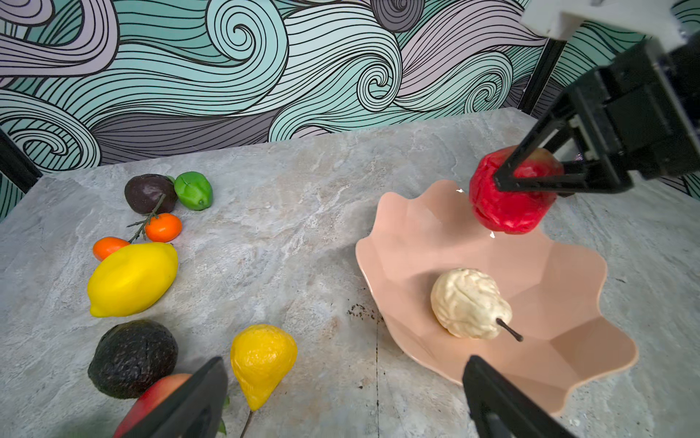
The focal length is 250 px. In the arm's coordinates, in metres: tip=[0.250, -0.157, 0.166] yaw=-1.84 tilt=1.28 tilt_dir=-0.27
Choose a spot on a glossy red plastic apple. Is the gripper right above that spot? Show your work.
Glossy red plastic apple: at (503, 212)
Going straight down, the gripper lands: below the picture
Error right in the picture ~ 0.140 m
Error up in the picture ~ 0.127 m
Picture right, in the arm's axes = (cos(yaw), sin(yaw)) = (cos(-1.84), sin(-1.84)) = (-0.266, -0.964)
Picture up, in the arm's axes = (-sin(yaw), cos(yaw)) = (0.964, -0.266)
Move = error right * picture right + error up * picture up = 0.140 * (-0.266, -0.964) + 0.127 * (0.964, -0.266) = (0.085, -0.169) m
Target = tip + move = (0.250, -0.157) + (0.085, -0.169) = (0.335, -0.326) m
Distance to move = sqrt(0.085**2 + (-0.169)**2) = 0.189 m
Lined up (within 0.02 m)? 0.189 >= 0.02, so no
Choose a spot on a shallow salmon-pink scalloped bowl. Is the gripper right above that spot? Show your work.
Shallow salmon-pink scalloped bowl: at (560, 273)
Going straight down, the gripper lands: below the picture
Error right in the picture ~ 0.240 m
Error up in the picture ~ 0.124 m
Picture right, in the arm's axes = (cos(yaw), sin(yaw)) = (cos(-1.84), sin(-1.84)) = (-0.266, -0.964)
Picture up, in the arm's axes = (-sin(yaw), cos(yaw)) = (0.964, -0.266)
Move = error right * picture right + error up * picture up = 0.240 * (-0.266, -0.964) + 0.124 * (0.964, -0.266) = (0.056, -0.264) m
Target = tip + move = (0.250, -0.157) + (0.056, -0.264) = (0.306, -0.421) m
Distance to move = sqrt(0.056**2 + (-0.264)**2) = 0.270 m
Lined up (within 0.02 m)? 0.270 >= 0.02, so no
